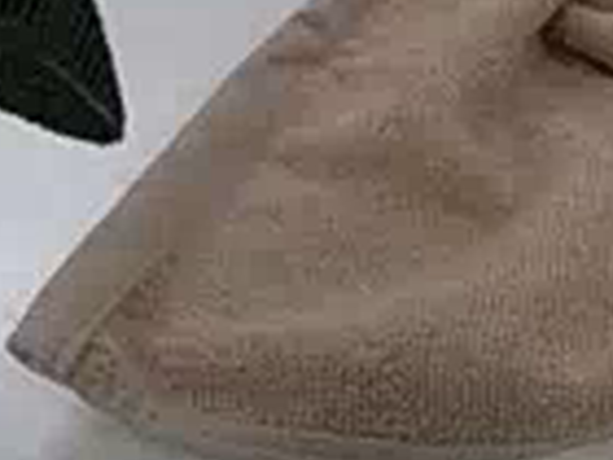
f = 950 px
Q: From the camera, how far is the point at (x=422, y=177)?
1) 0.07 meters
2) 0.14 meters
3) 0.27 meters
4) 0.52 meters
A: 3
Q: From the camera, how far is the point at (x=361, y=361)?
1) 0.40 meters
2) 0.22 meters
A: 2
Q: From the camera, how far is the point at (x=558, y=98)?
1) 0.07 meters
2) 0.19 meters
3) 0.11 meters
4) 0.31 meters
A: 4
Q: From the camera, how far is the point at (x=238, y=370)?
1) 0.40 meters
2) 0.23 meters
A: 2
Q: From the camera, how far is the point at (x=400, y=225)?
1) 0.26 meters
2) 0.12 meters
A: 1
